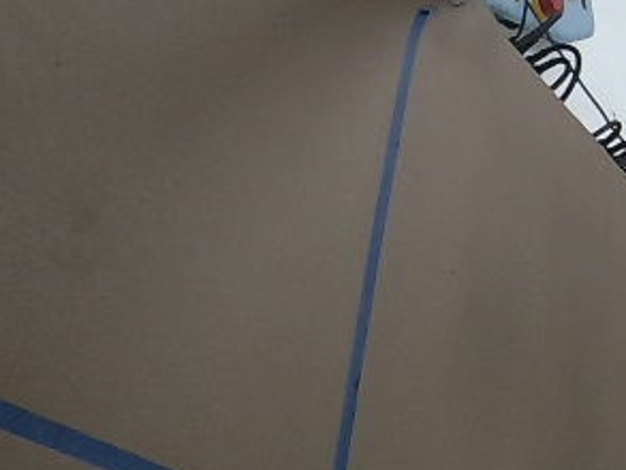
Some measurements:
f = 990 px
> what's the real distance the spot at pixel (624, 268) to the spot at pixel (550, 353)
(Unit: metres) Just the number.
0.168
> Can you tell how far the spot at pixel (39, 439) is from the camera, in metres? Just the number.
0.391
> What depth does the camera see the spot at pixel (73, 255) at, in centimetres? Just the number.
41.8
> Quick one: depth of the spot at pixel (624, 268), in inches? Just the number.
32.2
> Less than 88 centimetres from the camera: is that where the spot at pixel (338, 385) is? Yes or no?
yes
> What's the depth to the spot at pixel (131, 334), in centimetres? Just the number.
43.1
